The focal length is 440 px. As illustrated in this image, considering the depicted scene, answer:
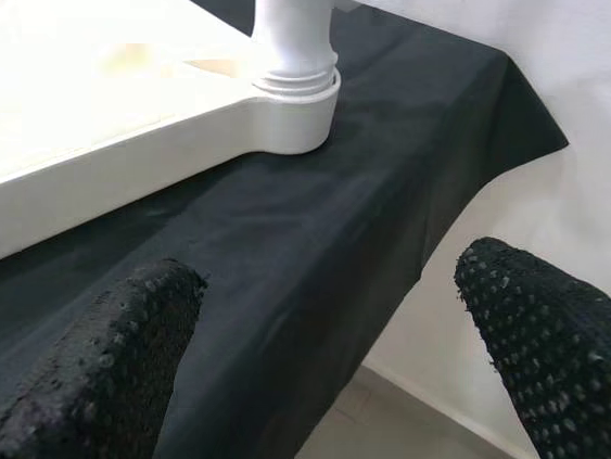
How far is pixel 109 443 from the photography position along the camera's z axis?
0.199 ft

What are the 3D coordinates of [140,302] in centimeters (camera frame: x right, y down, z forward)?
(-2.8, 1.2, 7.4)

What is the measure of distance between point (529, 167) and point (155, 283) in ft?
1.516

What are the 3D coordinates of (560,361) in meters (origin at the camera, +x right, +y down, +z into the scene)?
(0.040, 0.021, 0.070)

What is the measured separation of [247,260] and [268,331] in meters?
0.045

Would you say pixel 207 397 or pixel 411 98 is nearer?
pixel 207 397

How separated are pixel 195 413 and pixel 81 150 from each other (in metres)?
0.141

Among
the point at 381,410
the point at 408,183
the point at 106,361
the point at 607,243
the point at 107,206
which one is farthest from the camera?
the point at 381,410

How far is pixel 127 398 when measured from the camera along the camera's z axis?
0.213ft

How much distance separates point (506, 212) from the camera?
498 mm

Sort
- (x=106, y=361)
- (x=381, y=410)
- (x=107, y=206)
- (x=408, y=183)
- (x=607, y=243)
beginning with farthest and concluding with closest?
1. (x=381, y=410)
2. (x=607, y=243)
3. (x=408, y=183)
4. (x=107, y=206)
5. (x=106, y=361)

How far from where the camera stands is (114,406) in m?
0.062

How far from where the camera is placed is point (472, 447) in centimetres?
82.0

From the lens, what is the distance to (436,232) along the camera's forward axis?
1.210ft

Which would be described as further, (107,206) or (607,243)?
(607,243)

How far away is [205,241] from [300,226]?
0.056 m

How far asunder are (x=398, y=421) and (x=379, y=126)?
683mm

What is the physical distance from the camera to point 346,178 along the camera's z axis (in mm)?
298

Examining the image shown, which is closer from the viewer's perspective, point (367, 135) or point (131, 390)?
point (131, 390)

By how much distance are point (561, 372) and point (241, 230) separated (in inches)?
8.08

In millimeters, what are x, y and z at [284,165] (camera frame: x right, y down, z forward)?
(-14, -43, 301)

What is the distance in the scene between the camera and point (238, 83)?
295 millimetres

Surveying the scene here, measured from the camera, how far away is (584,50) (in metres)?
0.376
